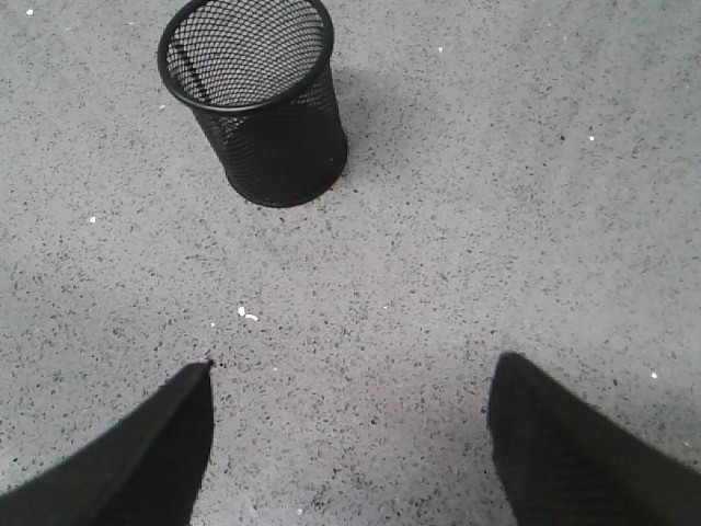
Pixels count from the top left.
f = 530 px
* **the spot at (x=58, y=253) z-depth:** 13.4 in.
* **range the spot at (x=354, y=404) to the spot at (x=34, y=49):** 14.9 in.
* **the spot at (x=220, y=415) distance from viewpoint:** 11.2 in.
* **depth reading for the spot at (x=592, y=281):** 11.6 in.
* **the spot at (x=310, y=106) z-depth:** 10.8 in.
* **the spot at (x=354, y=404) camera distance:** 11.0 in.
